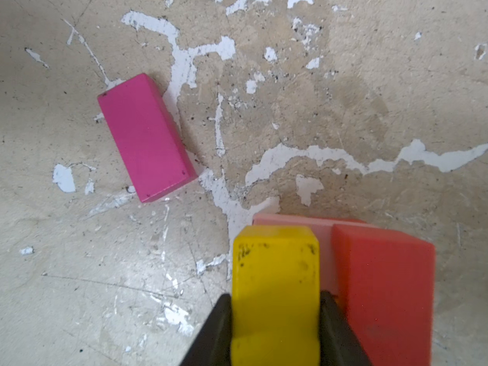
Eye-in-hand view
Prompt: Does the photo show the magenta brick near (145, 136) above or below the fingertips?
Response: Above

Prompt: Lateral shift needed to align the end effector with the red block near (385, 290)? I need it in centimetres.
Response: 3.8cm right

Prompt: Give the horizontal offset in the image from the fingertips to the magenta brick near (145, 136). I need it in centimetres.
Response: 6.6cm left

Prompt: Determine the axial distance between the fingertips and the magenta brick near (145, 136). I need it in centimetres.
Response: Around 6.9cm

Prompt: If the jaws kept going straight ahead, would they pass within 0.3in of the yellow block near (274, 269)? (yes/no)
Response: No

